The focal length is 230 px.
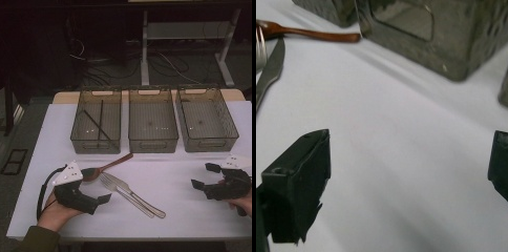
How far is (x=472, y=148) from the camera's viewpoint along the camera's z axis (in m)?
0.16

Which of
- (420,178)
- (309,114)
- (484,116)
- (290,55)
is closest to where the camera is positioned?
(420,178)

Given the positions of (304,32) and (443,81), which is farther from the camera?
(304,32)

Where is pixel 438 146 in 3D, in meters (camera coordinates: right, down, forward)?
(0.042, 0.015, 0.169)

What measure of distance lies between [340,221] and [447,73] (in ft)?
0.51

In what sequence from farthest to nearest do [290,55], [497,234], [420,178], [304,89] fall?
[290,55] → [304,89] → [420,178] → [497,234]

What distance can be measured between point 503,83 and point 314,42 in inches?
9.01

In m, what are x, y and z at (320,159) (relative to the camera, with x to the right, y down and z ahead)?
(-0.022, 0.012, 0.083)

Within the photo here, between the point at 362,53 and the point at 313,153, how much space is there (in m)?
0.21

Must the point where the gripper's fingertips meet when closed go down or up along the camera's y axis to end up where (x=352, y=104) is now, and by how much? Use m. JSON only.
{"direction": "up", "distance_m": 0.026}

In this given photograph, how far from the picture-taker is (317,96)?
22.7 cm

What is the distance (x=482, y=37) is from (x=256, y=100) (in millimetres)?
219

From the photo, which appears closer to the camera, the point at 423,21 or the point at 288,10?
the point at 423,21

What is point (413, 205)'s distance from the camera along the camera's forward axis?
0.14 metres

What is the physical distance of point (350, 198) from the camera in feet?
0.50

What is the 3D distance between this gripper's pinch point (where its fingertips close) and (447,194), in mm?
59

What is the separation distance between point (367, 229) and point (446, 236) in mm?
47

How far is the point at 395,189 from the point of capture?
0.15 meters

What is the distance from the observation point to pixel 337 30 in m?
0.31

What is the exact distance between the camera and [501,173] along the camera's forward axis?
9.1 centimetres

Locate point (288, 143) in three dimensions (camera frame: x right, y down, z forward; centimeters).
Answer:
(-7.9, 1.5, 19.3)

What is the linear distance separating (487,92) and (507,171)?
127 millimetres

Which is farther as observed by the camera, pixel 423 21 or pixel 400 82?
pixel 400 82

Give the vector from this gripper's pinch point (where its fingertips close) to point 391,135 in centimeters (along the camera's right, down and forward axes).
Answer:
(-0.3, 0.1, 7.0)

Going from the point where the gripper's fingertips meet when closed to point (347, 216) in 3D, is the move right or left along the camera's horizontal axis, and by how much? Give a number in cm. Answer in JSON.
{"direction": "left", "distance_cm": 3.3}

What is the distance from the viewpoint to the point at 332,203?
15.4 centimetres

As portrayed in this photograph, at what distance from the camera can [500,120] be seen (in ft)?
0.58
